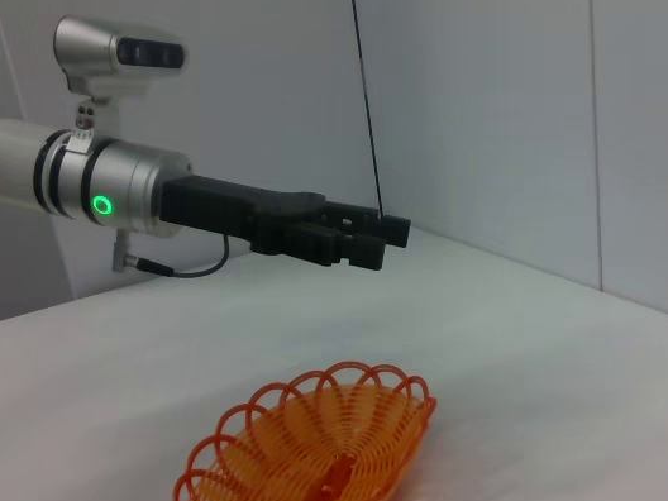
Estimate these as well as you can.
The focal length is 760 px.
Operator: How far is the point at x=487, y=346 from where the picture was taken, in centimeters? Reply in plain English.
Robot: Looking through the camera, the point at x=487, y=346 is about 62.0 centimeters away.
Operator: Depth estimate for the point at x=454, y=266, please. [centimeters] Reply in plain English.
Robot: The point at x=454, y=266 is at a depth of 81.0 centimeters.
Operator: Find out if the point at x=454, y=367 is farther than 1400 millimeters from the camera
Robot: no
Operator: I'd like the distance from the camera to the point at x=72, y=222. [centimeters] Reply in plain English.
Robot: Looking through the camera, the point at x=72, y=222 is about 88.0 centimeters away.
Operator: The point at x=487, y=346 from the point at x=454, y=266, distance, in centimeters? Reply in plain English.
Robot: As the crow flies, the point at x=487, y=346 to the point at x=454, y=266 is 20.0 centimeters.
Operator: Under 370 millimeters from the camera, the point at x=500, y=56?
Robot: no
